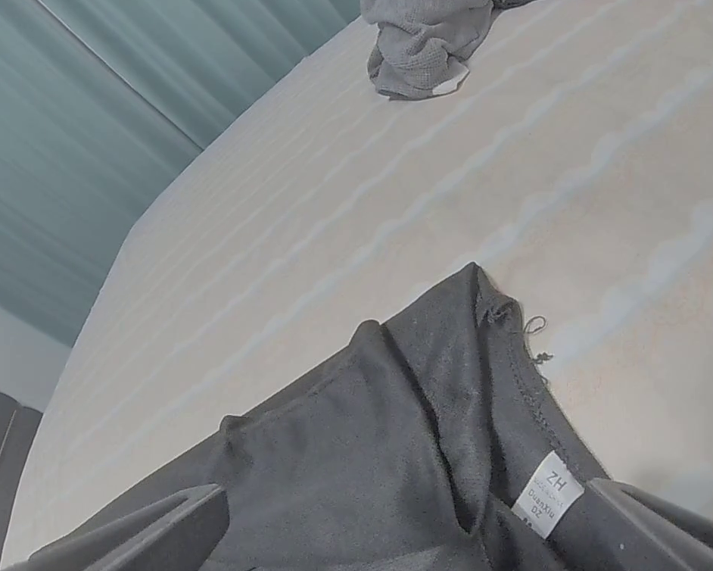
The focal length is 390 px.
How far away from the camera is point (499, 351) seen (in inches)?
6.46

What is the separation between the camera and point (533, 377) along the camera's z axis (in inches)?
5.85

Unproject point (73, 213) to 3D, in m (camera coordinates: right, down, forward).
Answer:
(-1.370, -0.351, 1.672)

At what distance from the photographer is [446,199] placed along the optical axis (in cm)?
25.9

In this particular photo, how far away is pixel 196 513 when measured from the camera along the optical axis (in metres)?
0.079

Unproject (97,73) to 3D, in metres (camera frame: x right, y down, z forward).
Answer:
(-1.024, -0.822, 1.281)

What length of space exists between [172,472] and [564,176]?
1.104 ft

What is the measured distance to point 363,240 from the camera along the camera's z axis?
0.294 metres

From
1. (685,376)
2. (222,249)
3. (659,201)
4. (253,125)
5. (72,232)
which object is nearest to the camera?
(685,376)

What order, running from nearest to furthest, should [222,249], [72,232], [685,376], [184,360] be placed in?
[685,376]
[184,360]
[222,249]
[72,232]

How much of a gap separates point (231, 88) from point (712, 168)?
1592 mm

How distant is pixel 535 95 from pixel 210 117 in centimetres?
150.5

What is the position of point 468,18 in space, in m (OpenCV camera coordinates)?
(0.119, -0.300, 0.379)

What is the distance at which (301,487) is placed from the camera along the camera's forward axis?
0.178m

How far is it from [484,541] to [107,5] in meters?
1.742

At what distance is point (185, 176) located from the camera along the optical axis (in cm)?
116.8

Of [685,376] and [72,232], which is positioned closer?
[685,376]

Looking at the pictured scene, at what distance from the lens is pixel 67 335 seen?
7.194 feet

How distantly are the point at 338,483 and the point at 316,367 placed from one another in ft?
0.283

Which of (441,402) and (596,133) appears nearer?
(441,402)

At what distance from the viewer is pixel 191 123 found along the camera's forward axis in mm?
1482

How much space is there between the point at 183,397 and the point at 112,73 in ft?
5.082

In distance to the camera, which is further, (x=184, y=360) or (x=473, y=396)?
(x=184, y=360)
